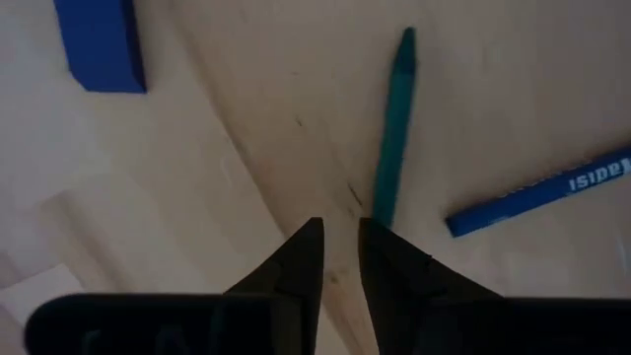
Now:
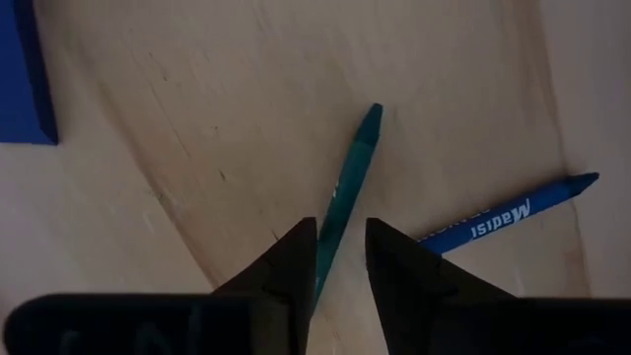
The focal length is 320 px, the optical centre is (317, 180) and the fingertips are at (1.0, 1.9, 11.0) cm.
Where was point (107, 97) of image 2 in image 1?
[190, 42]
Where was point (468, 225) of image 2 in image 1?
[565, 177]
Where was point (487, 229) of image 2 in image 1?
[589, 181]
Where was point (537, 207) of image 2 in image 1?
out of view
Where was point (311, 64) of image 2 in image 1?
out of view
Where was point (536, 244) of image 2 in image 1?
out of view
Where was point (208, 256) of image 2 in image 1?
[282, 211]
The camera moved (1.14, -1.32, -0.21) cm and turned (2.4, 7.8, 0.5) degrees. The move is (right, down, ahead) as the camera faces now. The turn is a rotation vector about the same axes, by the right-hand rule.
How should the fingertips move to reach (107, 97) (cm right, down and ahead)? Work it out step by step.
Same point in image 1: (190, 42)
Lens distortion: small
With the camera's turn undone = (190, 42) rotated by (-2.4, -7.8, -0.5) degrees = (138, 50)
Shift in y = 50 - 97 = -47 px
Pixels from centre = 50 - 180 = -130 px
Depth = (focal length · move down - pixels from centre · move ahead) / shift = (320 · (-1.32) - (-130) · (-0.21)) / (-47) = (-422.4 - 27.3) / (-47) = -449.7 / (-47) = 9.6 cm
Right of the camera = (x - centre x) · depth / focal length = (107 - 317) · 9.6 / 320 = -6.3 cm
Down from the camera = (y - centre y) · depth / focal length = (97 - 180) · 9.6 / 320 = -2.5 cm
From the fingertips = (right, down, depth) - fingertips = (-6.3, -2.5, 9.6) - (1.0, 1.9, 11.0) = (-7.3, -4.4, -1.4) cm
Would the fingertips close on that exact spot? no
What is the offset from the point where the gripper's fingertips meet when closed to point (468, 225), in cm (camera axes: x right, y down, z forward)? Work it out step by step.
Same point in image 1: (565, 177)
Lens distortion: small
With the camera's turn undone = (565, 177) rotated by (-2.4, -7.8, -0.5) degrees = (502, 188)
Shift in y = 188 - 225 = -37 px
Pixels from centre = 188 - 180 = 8 px
Depth = (focal length · move down - pixels from centre · move ahead) / shift = (320 · (-1.32) - 8 · (-0.21)) / (-37) = (-422.4 - (-1.68)) / (-37) = -420.72 / (-37) = 11.4 cm
Right of the camera = (x - centre x) · depth / focal length = (468 - 317) · 11.4 / 320 = 5.4 cm
Down from the camera = (y - centre y) · depth / focal length = (225 - 180) · 11.4 / 320 = 1.6 cm
From the fingertips = (right, down, depth) - fingertips = (5.4, 1.6, 11.4) - (1.0, 1.9, 11.0) = (4.4, -0.3, 0.4) cm
Would the fingertips close on that exact spot? maybe
